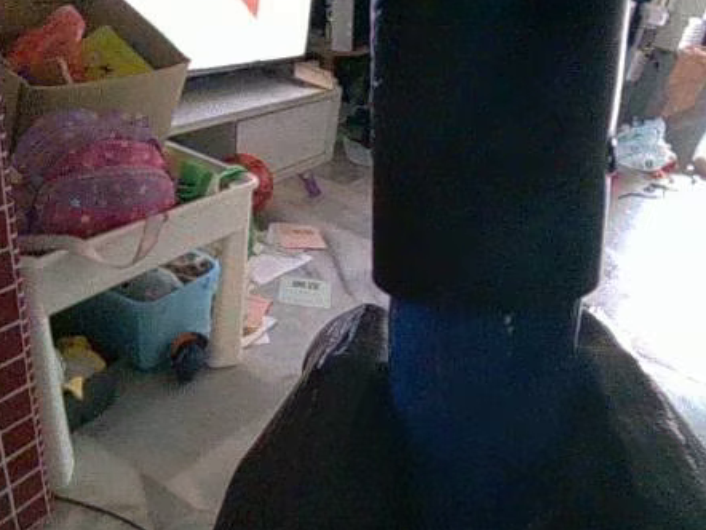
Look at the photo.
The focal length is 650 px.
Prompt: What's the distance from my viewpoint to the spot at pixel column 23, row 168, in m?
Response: 0.890 m

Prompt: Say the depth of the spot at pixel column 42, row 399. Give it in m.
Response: 0.894 m

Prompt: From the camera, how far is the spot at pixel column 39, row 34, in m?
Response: 1.025 m

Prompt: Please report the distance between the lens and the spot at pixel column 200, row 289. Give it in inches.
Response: 50.9 in

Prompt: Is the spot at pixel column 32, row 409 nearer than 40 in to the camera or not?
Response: Yes

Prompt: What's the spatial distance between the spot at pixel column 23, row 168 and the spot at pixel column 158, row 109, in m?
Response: 0.297 m

